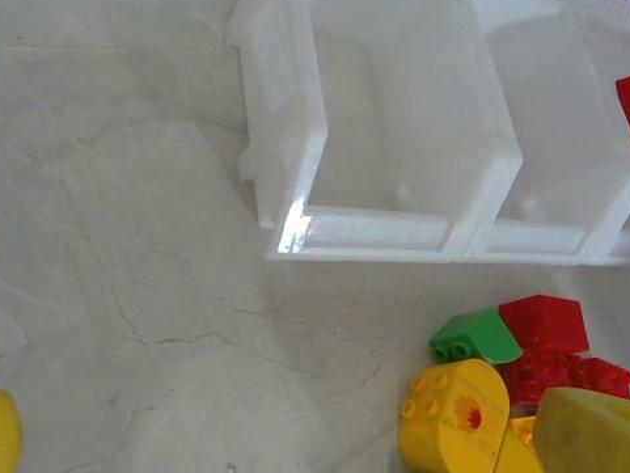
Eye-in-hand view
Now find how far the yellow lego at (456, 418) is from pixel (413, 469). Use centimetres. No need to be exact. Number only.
4
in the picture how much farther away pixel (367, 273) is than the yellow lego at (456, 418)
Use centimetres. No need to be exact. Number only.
4
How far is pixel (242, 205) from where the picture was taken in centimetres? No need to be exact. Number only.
28
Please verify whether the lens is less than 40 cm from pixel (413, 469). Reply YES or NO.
YES
